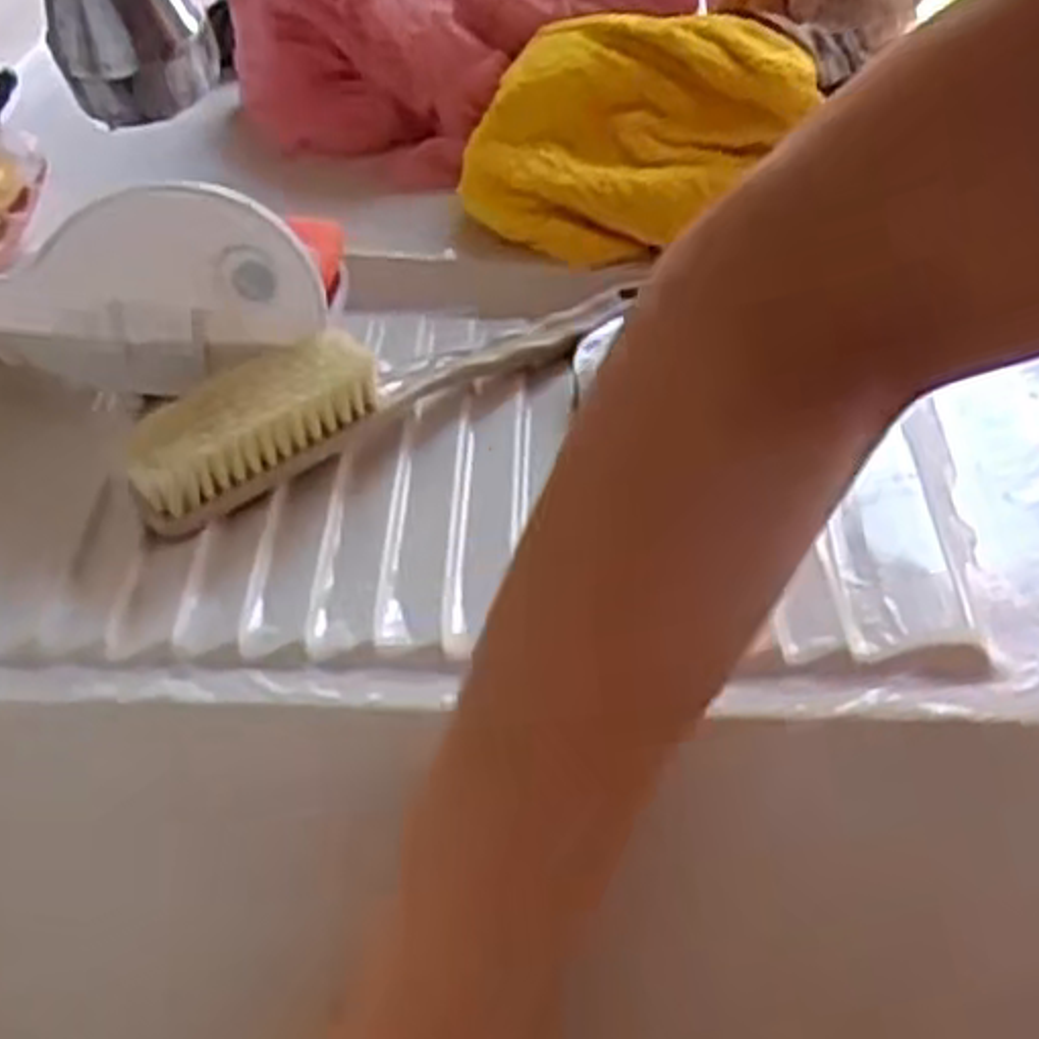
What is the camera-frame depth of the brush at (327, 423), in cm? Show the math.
Opposite edges: (143, 519), (642, 282)
Real size across the line of sight: about 20.2 cm
Apparent size = sqrt((642 - 143)^2 + (519 - 282)^2) = 552 px
Focal length: about 1400 px
Distance from the camera = focal length * real size / apparent size = 1400 * 20.2 / 552 = 51.2 cm
